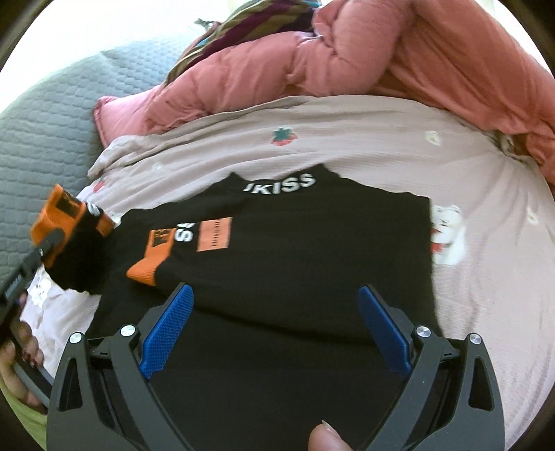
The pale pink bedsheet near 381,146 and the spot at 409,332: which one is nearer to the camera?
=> the spot at 409,332
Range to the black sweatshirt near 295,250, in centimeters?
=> roughly 21.1 centimetres
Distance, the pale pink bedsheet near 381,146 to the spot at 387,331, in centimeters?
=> roughly 30.8 centimetres
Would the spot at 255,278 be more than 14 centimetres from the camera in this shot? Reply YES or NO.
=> YES
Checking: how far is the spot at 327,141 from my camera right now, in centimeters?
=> roughly 33.1 centimetres
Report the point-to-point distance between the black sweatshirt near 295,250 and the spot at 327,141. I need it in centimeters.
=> roughly 21.8 centimetres
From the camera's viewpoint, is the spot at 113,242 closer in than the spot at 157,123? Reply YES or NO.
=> YES
